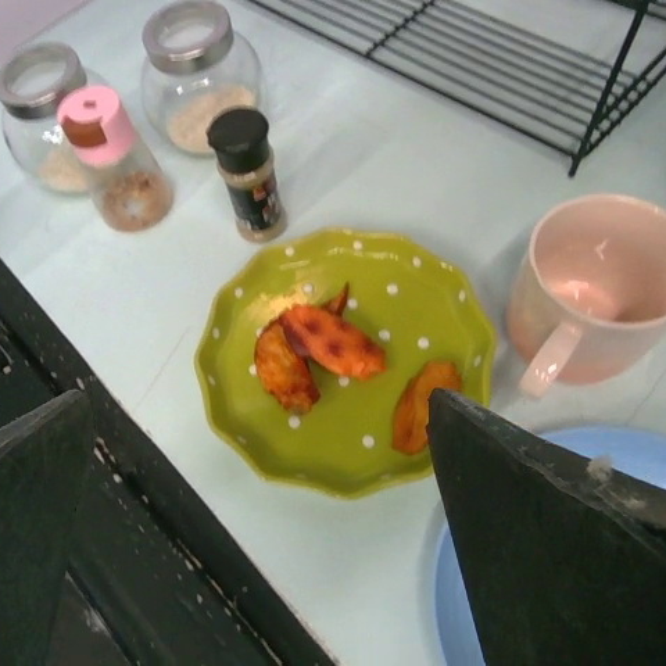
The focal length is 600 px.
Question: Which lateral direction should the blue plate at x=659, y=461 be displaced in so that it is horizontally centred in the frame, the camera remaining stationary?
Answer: left

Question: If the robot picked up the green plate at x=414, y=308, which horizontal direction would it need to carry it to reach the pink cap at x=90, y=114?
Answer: left

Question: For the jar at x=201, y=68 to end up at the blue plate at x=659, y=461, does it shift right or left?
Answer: right

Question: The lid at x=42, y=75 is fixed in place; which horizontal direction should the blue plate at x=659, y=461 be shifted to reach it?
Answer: left

